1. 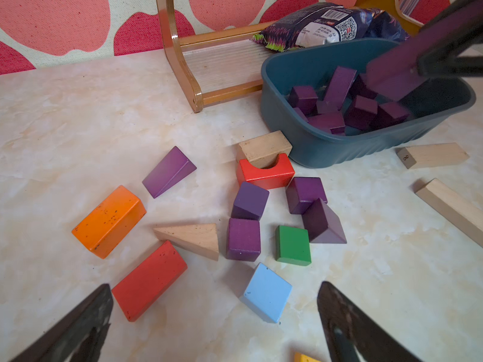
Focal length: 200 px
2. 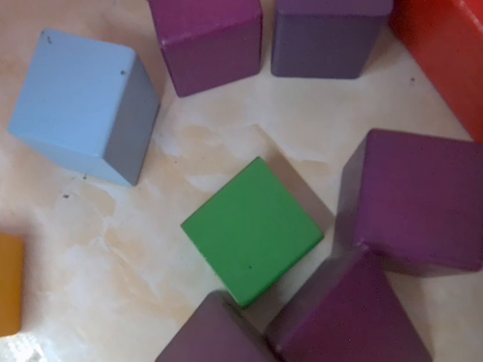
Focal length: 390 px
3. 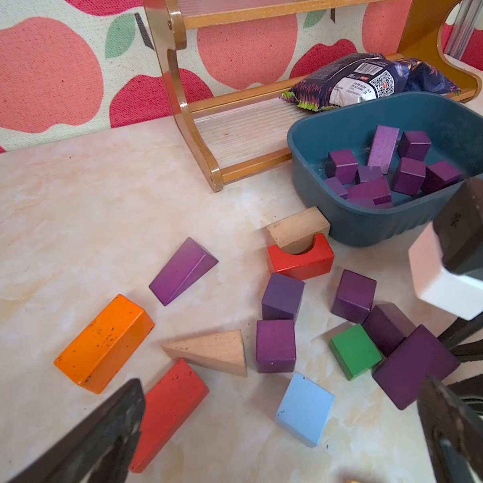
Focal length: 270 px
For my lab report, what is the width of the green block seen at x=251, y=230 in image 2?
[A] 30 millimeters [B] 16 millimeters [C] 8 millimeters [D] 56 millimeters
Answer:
A
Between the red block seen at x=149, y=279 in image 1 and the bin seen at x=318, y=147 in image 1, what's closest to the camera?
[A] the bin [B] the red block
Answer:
B
